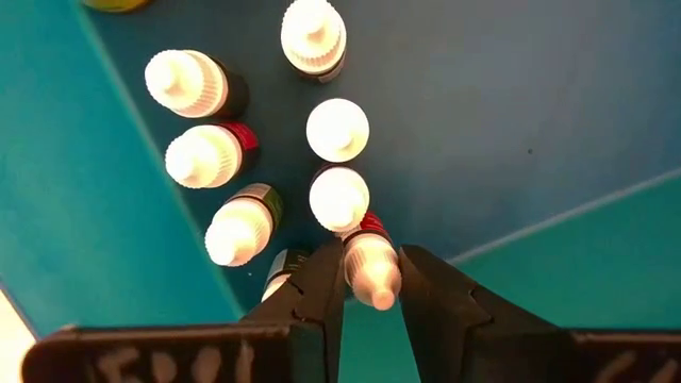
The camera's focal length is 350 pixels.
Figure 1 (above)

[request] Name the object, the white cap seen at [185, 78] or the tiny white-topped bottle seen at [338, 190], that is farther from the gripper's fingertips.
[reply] the white cap
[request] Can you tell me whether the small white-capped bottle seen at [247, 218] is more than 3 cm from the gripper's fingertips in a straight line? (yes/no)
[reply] yes
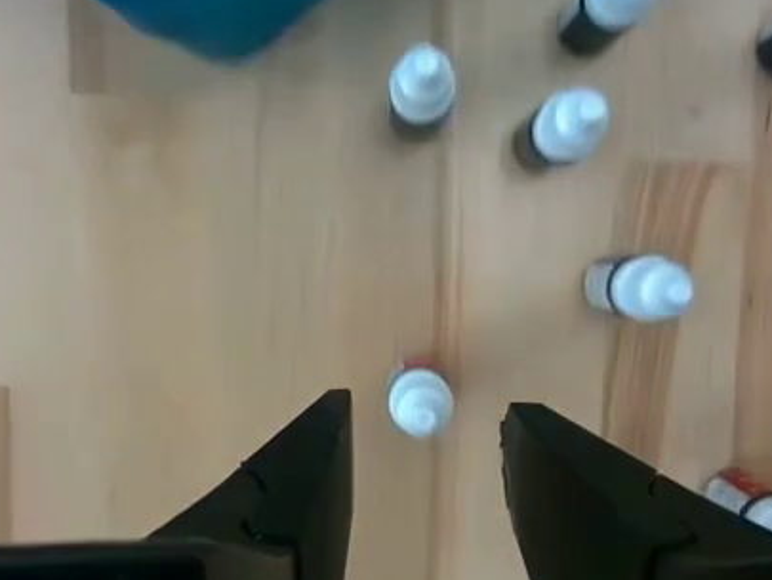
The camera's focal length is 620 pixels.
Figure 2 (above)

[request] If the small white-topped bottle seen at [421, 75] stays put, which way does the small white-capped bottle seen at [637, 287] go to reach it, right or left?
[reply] left
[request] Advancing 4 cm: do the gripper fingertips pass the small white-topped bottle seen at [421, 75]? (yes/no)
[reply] no
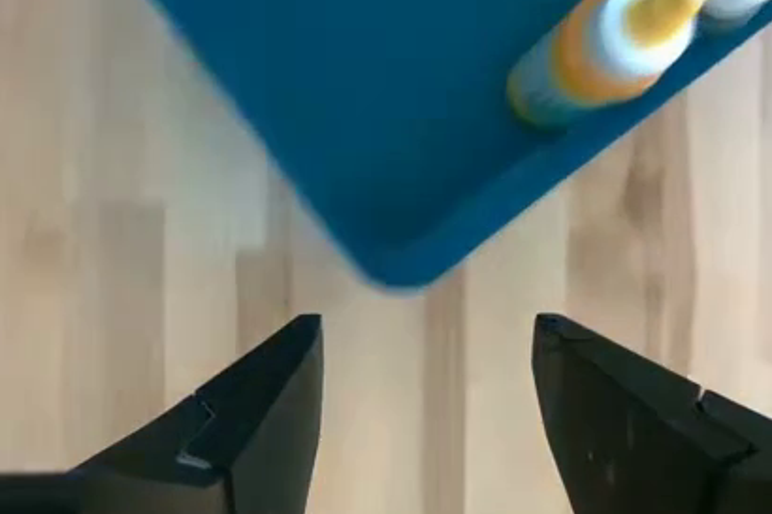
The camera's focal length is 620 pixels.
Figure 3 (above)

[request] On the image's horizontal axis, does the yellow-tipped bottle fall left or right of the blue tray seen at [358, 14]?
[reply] right
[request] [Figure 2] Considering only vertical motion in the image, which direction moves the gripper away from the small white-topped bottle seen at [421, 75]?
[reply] down
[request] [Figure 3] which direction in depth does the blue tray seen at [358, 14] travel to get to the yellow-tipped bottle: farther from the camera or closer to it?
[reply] closer
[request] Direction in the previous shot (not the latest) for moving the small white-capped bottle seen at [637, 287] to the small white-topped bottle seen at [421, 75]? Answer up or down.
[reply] up
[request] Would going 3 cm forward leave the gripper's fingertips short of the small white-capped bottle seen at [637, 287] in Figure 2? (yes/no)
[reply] yes
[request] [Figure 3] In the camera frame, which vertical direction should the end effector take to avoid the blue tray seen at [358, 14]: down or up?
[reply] down
